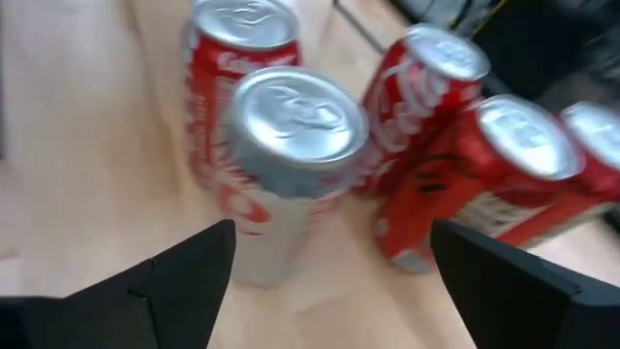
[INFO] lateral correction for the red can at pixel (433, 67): right
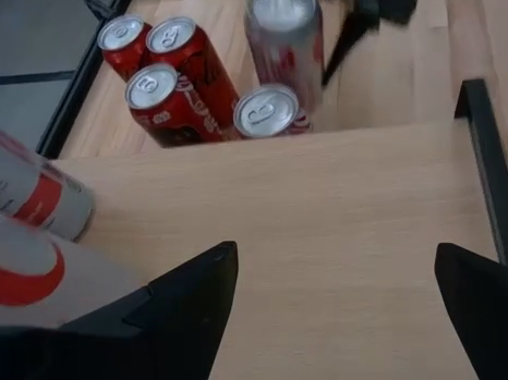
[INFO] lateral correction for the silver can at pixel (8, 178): left
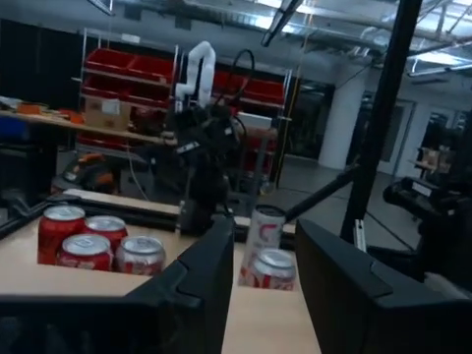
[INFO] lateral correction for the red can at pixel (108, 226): left
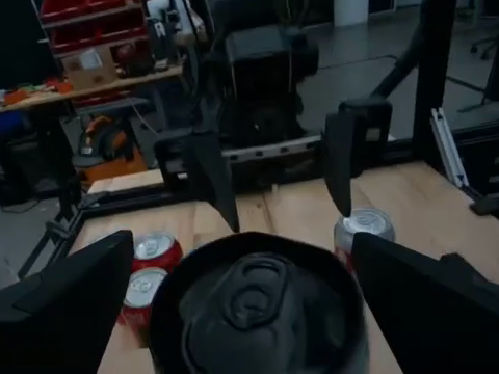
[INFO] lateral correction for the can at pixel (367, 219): right
